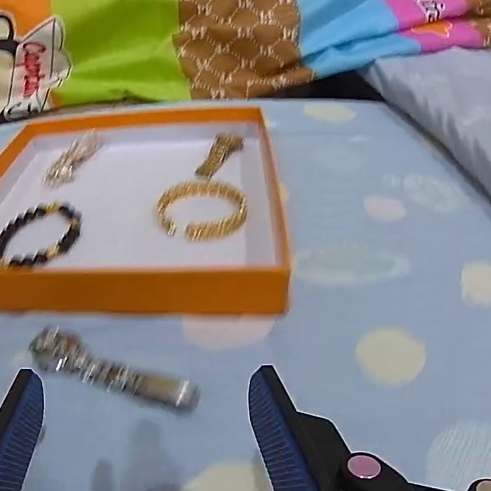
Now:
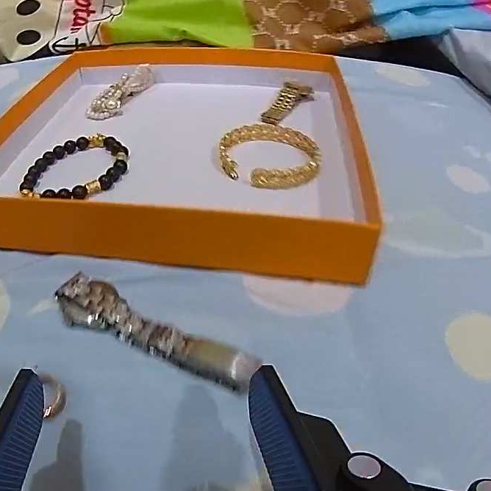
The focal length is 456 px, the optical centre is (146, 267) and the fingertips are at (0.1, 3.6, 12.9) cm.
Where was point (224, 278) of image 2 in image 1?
[166, 321]
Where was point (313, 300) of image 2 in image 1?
[241, 332]
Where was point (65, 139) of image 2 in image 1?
[26, 208]
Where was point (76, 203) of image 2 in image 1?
[39, 268]
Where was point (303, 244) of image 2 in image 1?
[230, 286]
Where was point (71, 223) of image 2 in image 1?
[37, 286]
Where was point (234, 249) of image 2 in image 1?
[173, 296]
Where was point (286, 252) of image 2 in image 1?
[217, 294]
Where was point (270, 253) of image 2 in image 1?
[204, 297]
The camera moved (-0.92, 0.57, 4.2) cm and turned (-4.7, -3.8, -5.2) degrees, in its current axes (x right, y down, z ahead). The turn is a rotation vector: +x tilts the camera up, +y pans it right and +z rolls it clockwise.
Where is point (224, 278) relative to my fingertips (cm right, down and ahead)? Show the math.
Match in image 1: (166, 321)
Lens distortion: small
Without the rotation = (166, 321) rotated by (4.7, 3.8, 5.2) degrees = (193, 287)
Disparity in x = 193 - 224 = -31 px
Pixels from centre = 193 - 146 = 47 px
Depth = (focal length · move right - pixels from centre · move ahead) / disparity = (456 · (-0.92) - 47 · 4.2) / (-31) = (-419.52 - 197.4) / (-31) = -616.92 / (-31) = 19.9 cm
Right of the camera = (x - centre x) · depth / focal length = (224 - 146) · 19.9 / 456 = 3.4 cm
Down from the camera = (y - centre y) · depth / focal length = (278 - 267) · 19.9 / 456 = 0.5 cm
Offset = (right, down, depth) - fingertips = (3.4, 0.5, 19.9) - (0.1, 3.6, 12.9) = (3.3, -3.1, 7.0) cm
Would closing now pinch that exact spot? no
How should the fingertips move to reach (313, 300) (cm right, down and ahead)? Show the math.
Match in image 1: (241, 332)
Lens distortion: too large to triangulate
Depth ≈ 17.5 cm
Right of the camera ≈ 6.7 cm
Down from the camera ≈ 1.3 cm
Offset = (right, down, depth) - fingertips = (6.7, 1.3, 17.5) - (0.1, 3.6, 12.9) = (6.6, -2.3, 4.6) cm
Would closing now pinch that exact spot? no
